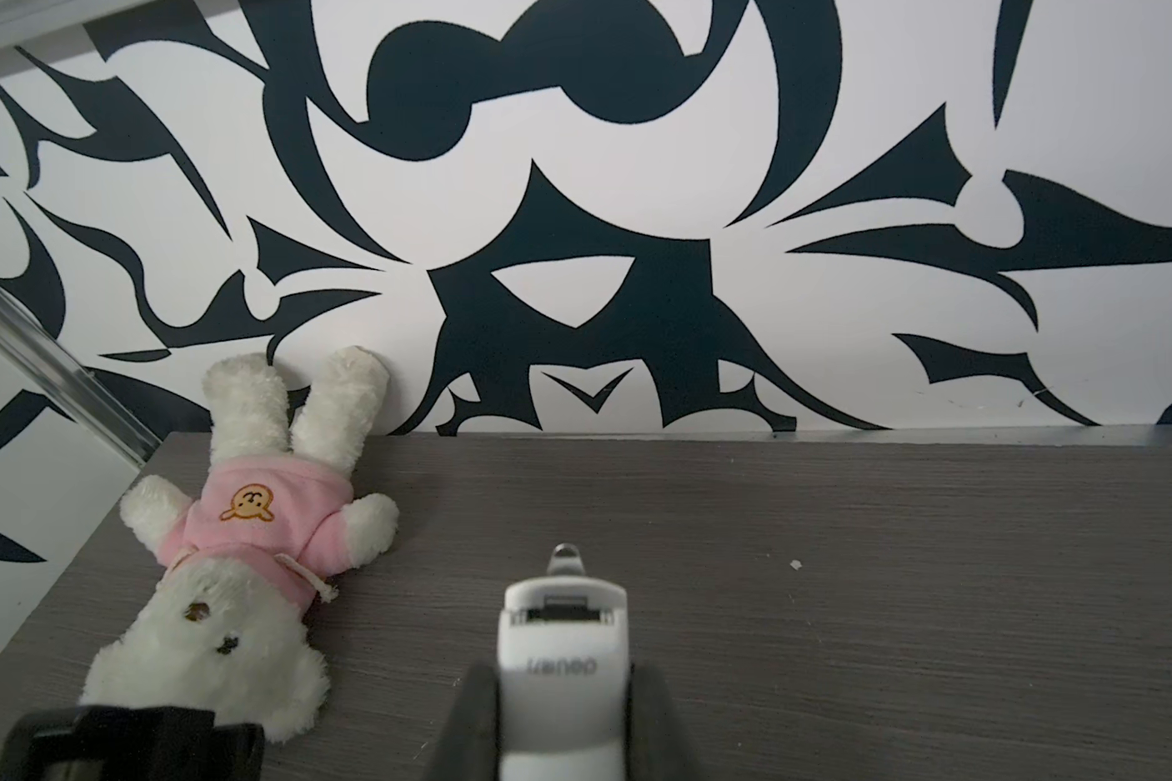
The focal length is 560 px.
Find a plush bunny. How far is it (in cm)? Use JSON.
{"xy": [250, 548], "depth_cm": 42.6}
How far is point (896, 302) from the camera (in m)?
0.400
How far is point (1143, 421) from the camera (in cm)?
42.2
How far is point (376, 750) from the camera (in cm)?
39.3
